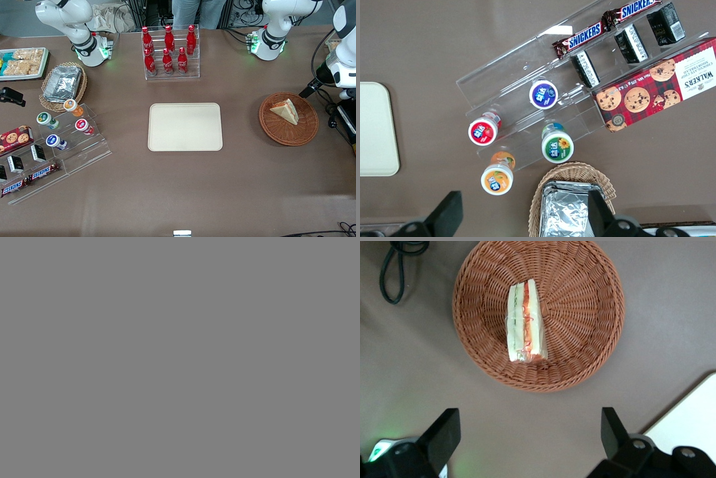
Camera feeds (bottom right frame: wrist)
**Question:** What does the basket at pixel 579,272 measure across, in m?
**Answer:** 0.287 m

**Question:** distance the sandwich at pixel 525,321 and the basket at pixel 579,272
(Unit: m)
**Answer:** 0.143 m

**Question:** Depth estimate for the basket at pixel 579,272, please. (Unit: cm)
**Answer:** 43.9 cm

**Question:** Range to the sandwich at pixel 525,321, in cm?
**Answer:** 37.8 cm

